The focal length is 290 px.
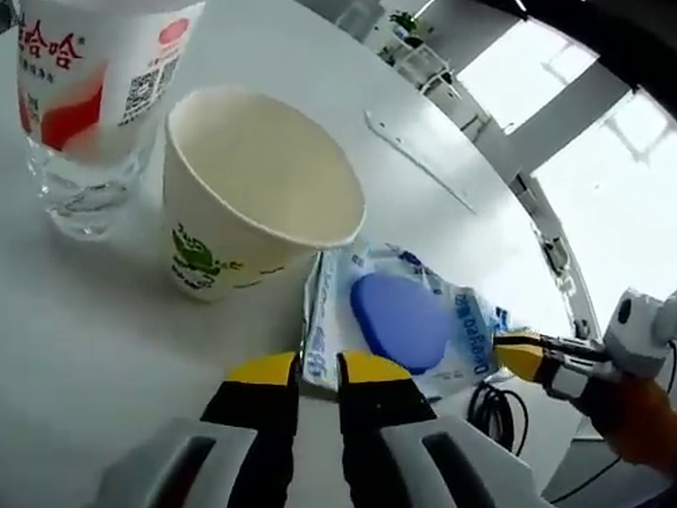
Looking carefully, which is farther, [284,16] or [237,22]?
[284,16]

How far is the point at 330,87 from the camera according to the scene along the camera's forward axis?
0.351 m

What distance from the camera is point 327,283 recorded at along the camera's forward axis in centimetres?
17.2

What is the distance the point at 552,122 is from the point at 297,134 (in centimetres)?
348.0

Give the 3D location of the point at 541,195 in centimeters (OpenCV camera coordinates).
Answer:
(199.1, -51.6, 223.3)

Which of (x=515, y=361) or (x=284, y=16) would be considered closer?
(x=515, y=361)

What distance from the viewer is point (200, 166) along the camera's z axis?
102 millimetres

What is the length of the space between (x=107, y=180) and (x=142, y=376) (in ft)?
0.265

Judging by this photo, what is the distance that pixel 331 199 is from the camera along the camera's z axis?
11.1 centimetres

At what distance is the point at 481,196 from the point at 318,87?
1.591ft

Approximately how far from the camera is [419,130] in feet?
1.727

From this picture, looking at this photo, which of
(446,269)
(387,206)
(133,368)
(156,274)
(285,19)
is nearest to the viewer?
(133,368)

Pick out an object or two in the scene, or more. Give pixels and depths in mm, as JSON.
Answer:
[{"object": "paper cup", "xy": [250, 191], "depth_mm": 123}]

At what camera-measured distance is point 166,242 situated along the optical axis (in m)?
0.100

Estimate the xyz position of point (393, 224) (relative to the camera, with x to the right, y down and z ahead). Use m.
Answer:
(0.054, -0.028, 0.275)

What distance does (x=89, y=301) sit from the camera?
0.088 meters

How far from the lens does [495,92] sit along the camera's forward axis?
9.910 feet

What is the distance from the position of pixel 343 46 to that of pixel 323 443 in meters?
0.723
